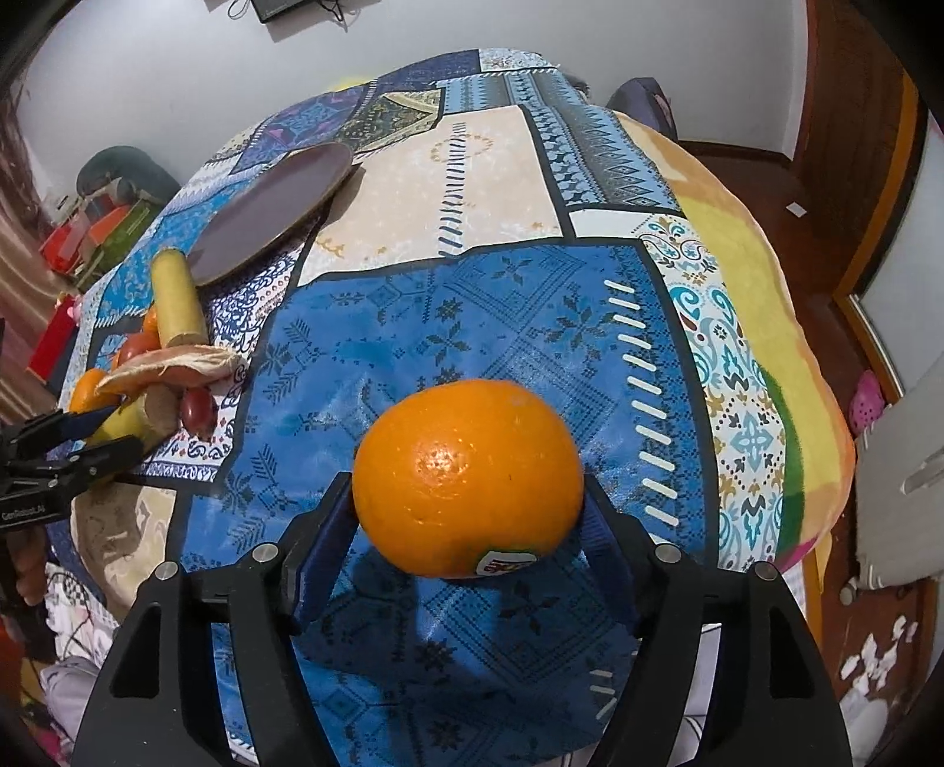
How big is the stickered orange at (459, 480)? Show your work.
Real size ≈ 6.4 cm
Opposite edges: (353, 493), (582, 465)
Size in pixels = sqrt((582 - 353)^2 + (493 - 465)^2) = 231 px
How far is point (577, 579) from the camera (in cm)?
10.7
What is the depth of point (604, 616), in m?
0.10
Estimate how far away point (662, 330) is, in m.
0.14
